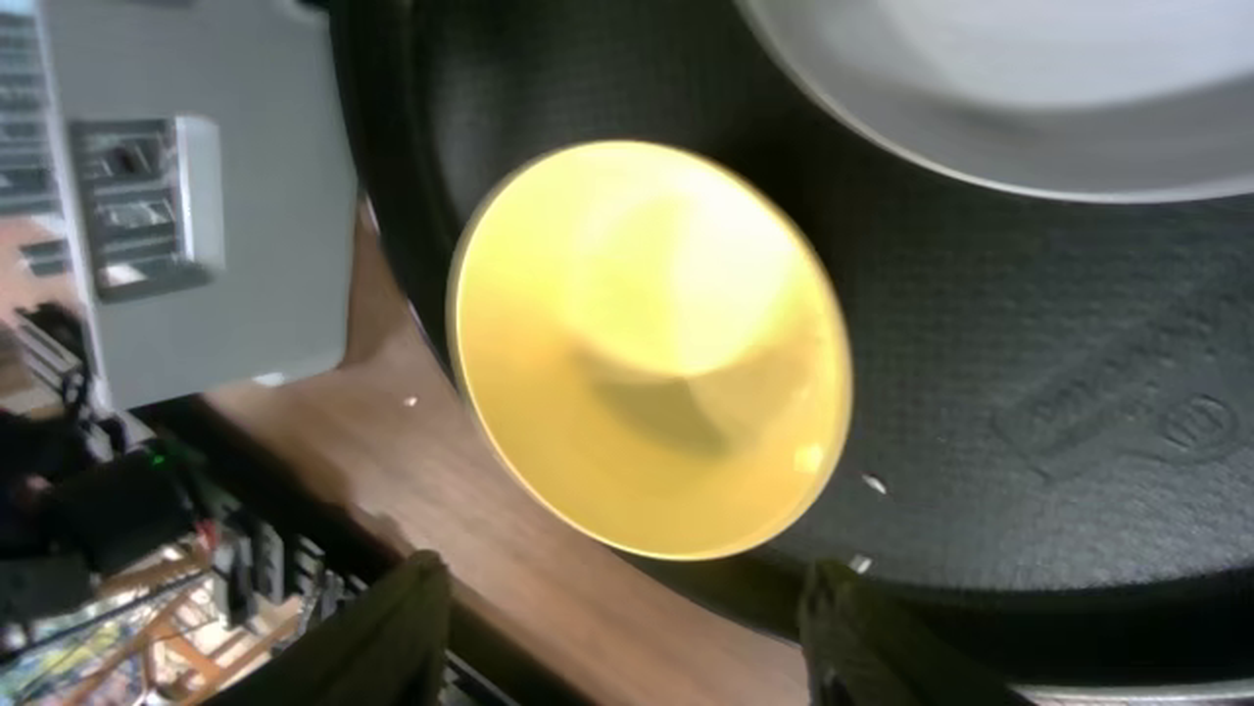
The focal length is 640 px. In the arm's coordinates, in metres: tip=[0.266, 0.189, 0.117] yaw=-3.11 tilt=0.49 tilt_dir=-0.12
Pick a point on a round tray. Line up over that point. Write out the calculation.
Round tray: at (1039, 499)
Going straight down, the gripper lands at: (804, 349)
Gap right in the image: about 0.069 m
Gap up in the image: about -0.036 m
Image right, in the arm's axes = (cos(yaw), sin(yaw)) = (cos(-3.11), sin(-3.11)) = (-1.000, -0.032)
Image up, in the arm's axes = (-sin(yaw), cos(yaw)) = (0.032, -1.000)
Move = gap right * image right + gap up * image up = 0.069 * (-1.000, -0.032) + (-0.036) * (0.032, -1.000) = (-0.070, 0.034) m
Goal = tip + move = (0.266, 0.189) + (-0.070, 0.034) = (0.196, 0.223) m
Length of the move = sqrt((-0.070)^2 + 0.034^2) = 0.078 m
Already lined up (within 0.02 m)? 0.078 >= 0.02, so no
